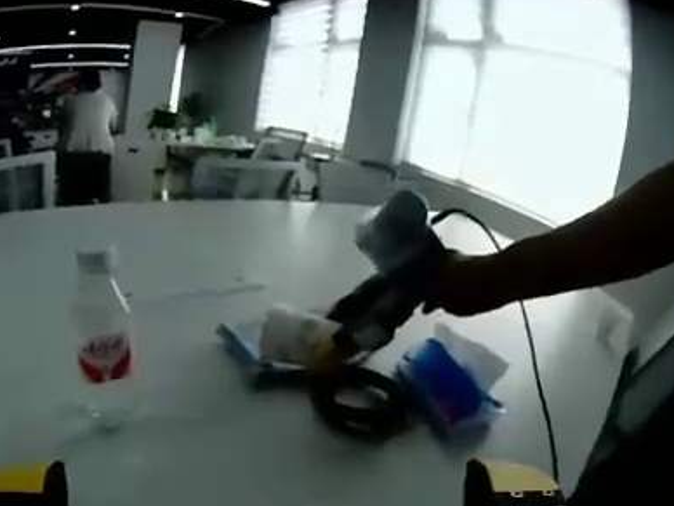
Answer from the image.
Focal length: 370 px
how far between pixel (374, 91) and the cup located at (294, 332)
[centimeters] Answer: about 299.9cm
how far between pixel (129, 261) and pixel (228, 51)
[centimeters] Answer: about 517.2cm
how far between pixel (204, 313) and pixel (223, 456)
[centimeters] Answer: about 24.0cm
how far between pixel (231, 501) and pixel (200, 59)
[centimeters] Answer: about 606.1cm
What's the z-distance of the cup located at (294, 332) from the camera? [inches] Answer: about 15.5in
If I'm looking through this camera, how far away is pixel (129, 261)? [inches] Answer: about 23.0in
